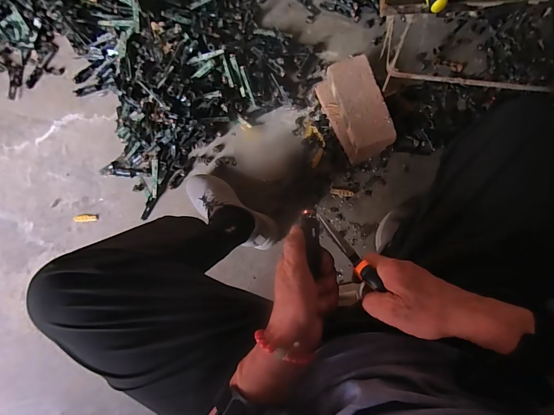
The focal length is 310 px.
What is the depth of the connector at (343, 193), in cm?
80.4
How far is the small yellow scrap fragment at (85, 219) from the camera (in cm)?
84.2
